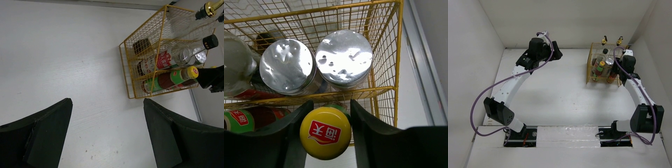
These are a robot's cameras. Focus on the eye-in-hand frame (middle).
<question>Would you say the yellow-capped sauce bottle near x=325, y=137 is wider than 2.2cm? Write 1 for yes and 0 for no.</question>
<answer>1</answer>
